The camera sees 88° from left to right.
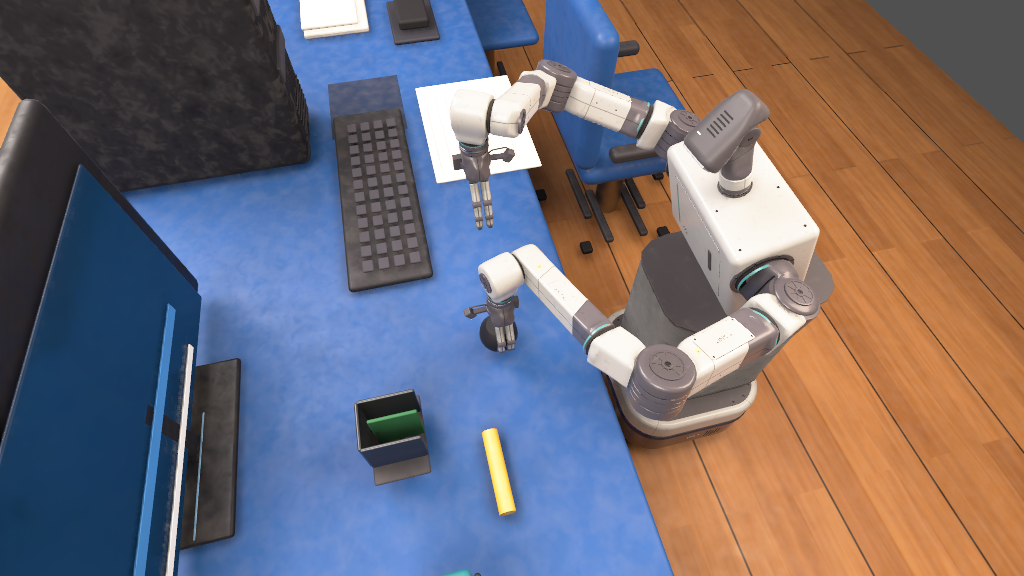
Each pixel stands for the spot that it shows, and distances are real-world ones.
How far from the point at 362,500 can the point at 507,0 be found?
2.455 m

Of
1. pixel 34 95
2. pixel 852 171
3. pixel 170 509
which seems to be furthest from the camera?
pixel 852 171

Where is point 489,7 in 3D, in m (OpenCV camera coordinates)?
(-0.111, -1.389, 2.634)

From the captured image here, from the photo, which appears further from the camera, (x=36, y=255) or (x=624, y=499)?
(x=624, y=499)

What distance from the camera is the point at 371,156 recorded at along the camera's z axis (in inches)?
66.03

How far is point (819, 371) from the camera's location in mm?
2132

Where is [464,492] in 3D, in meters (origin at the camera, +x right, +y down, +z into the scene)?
(-0.104, 0.447, 1.161)

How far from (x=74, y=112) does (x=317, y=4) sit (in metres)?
1.084

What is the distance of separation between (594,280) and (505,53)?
1734mm

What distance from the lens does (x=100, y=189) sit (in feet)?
3.329

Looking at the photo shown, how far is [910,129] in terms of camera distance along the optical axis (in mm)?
2930

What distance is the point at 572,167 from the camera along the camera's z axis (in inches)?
108.15

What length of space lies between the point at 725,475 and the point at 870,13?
3.423 m

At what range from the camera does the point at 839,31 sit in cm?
344.3

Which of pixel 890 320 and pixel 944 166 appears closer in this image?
pixel 890 320

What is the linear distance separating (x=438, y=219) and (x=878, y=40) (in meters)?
3.418

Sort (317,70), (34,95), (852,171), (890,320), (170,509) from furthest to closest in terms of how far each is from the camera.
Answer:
(852,171) > (890,320) > (317,70) > (34,95) > (170,509)

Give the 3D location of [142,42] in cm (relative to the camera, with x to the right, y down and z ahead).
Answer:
(-88.9, -59.1, 127.9)

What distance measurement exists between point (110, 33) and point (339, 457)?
112.5cm

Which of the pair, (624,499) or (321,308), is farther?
(321,308)

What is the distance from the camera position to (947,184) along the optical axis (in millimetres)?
2703

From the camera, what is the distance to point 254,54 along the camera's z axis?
1.367 metres

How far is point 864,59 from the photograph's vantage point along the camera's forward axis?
3279mm
